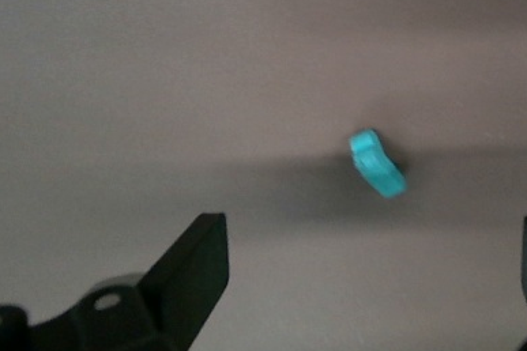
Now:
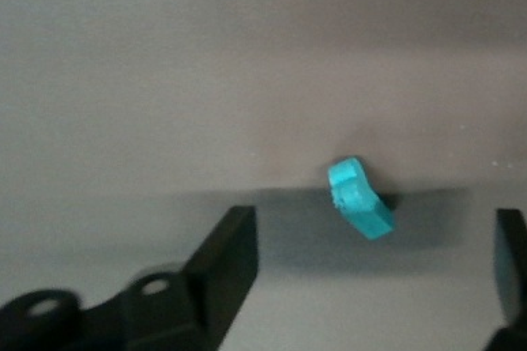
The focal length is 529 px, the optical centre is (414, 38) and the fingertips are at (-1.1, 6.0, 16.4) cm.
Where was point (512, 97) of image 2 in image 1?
[504, 78]
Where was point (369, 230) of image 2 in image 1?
[385, 190]
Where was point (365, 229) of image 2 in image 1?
[382, 189]
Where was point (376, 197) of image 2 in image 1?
[390, 163]
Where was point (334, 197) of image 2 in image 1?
[355, 162]
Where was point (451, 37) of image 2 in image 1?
[454, 28]
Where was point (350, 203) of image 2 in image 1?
[369, 166]
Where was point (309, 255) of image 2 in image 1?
[334, 209]
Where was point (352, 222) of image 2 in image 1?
[371, 182]
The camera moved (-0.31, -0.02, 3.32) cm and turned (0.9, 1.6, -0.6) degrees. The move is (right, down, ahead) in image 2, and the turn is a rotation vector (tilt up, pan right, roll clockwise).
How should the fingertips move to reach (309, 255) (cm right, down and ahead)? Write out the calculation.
In image 1: (334, 209)
Lens distortion: small
Corrected for the turn = (334, 209) rotated by (-0.9, -1.6, 0.6) degrees = (317, 218)
Shift in y = 218 − 255 = -37 px
Pixels from centre = 218 − 38 = 180 px
Depth = (focal length × move down − pixels from centre × move ahead) ÷ shift = (529 × (-0.02) − 180 × 3.32) ÷ (-37) = (-10.58 − 597.6) ÷ (-37) = -608.18 ÷ (-37) = 16.4 cm
Right of the camera = (x − centre x) × depth ÷ focal length = (309 − 414) × 16.4 ÷ 529 = -3.3 cm
Down from the camera = (y − centre y) × depth ÷ focal length = (255 − 38) × 16.4 ÷ 529 = 6.7 cm
From the fingertips = (right, down, depth) − fingertips = (-3.3, 6.7, 16.4) − (-1.1, 6.0, 16.4) = (-2.2, 0.7, 0.0) cm
Between the fingers? maybe
